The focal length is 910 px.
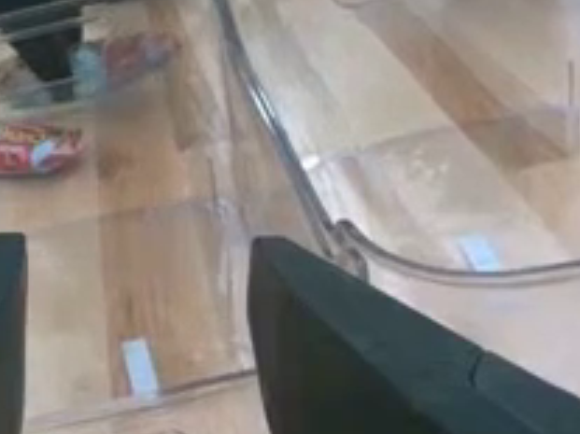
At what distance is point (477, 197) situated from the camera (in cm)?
41.4

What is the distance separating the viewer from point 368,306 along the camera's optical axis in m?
0.089

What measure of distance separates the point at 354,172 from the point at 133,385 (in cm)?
15.8

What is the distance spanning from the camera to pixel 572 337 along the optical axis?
0.340 m

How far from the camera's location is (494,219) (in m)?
0.400

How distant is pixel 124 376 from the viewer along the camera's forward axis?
34.1 centimetres

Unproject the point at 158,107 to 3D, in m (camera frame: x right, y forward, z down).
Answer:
(-0.075, 0.517, -0.062)

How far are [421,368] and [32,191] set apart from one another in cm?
40.2

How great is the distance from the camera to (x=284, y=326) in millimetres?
96

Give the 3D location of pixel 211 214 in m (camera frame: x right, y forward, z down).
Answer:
(-0.037, 0.422, -0.001)

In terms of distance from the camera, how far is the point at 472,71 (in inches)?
19.96

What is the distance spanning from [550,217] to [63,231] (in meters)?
0.207

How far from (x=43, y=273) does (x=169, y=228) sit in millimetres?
61

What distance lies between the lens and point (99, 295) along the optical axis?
38.1 cm

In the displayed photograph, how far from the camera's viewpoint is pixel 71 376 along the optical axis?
34.2cm

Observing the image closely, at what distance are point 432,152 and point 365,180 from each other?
0.119 feet

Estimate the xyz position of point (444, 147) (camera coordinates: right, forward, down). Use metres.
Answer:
(0.068, 0.451, -0.034)
